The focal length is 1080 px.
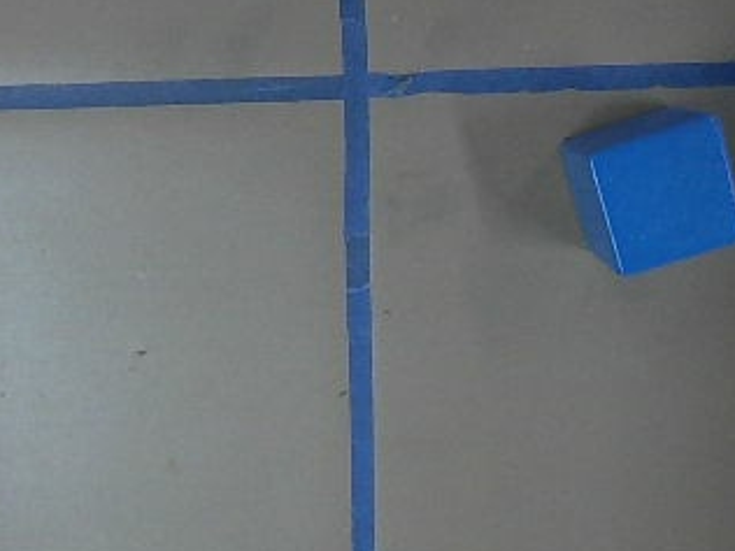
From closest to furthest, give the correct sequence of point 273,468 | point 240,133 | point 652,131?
point 652,131, point 240,133, point 273,468

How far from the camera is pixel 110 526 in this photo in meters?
0.472

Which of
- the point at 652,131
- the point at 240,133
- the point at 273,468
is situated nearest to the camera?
the point at 652,131

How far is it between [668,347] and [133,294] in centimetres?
22.7

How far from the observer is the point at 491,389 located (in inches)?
18.32

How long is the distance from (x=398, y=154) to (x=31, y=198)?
0.498ft

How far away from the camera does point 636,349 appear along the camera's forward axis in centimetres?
46.4

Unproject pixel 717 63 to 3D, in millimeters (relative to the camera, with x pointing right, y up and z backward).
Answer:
(140, 85, -439)

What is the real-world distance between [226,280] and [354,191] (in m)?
0.065

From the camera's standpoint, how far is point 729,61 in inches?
17.30

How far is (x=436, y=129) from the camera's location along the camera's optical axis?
44.0 centimetres

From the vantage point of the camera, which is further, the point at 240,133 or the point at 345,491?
the point at 345,491

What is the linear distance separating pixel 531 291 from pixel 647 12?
0.121 metres

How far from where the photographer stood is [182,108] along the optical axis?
434 mm

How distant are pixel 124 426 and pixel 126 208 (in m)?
0.095

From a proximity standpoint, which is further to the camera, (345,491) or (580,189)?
(345,491)

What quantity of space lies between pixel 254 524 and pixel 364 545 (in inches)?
1.93

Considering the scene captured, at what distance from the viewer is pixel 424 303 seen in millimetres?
456

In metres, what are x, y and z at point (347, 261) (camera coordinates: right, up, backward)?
(-0.008, 0.006, -0.450)

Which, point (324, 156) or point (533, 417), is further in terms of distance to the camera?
point (533, 417)

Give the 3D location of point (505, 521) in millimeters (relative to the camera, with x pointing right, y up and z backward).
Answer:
(60, -108, -479)

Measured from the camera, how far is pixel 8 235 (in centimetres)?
44.2

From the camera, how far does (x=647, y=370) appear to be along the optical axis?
467 mm
